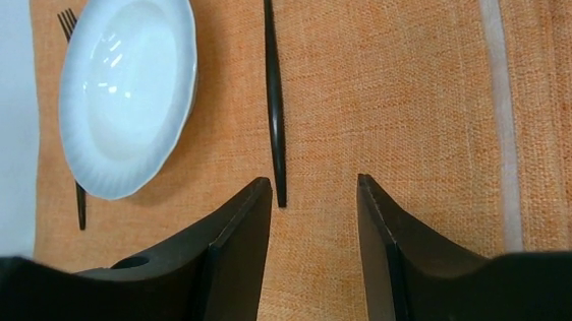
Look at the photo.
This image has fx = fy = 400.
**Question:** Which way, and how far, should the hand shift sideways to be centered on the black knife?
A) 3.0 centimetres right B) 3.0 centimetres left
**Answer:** B

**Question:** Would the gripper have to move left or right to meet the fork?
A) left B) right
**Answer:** A

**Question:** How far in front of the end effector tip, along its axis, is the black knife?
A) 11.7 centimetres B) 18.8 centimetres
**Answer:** A

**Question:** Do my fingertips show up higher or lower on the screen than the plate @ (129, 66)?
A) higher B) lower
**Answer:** B

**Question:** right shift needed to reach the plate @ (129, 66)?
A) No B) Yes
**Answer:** A

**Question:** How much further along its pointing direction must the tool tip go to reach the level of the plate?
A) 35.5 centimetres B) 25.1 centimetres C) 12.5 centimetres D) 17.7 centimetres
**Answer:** D

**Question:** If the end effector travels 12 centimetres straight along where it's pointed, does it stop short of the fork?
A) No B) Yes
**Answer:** B

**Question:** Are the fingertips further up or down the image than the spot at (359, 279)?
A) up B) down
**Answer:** A

